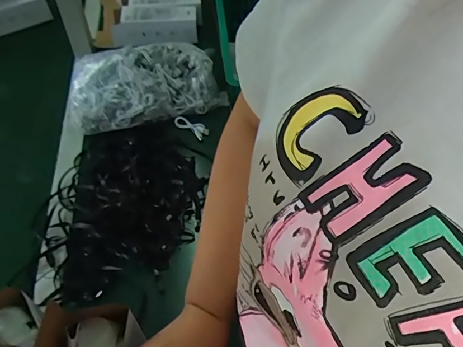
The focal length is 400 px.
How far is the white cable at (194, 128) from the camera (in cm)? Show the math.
Edge pixels: (176, 117), (207, 135)
Real size ~ 7.2 cm
Size in the image = sqrt((207 - 176)**2 + (135 - 117)**2) = 36 px
Depth = focal length * real size / size in the image = 400 * 7.2 / 36 = 80.0 cm
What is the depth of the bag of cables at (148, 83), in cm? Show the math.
Edge pixels: (69, 98), (212, 71)
Real size ~ 29.7 cm
Size in the image = sqrt((212 - 69)**2 + (98 - 71)**2) = 146 px
Depth = focal length * real size / size in the image = 400 * 29.7 / 146 = 81.4 cm
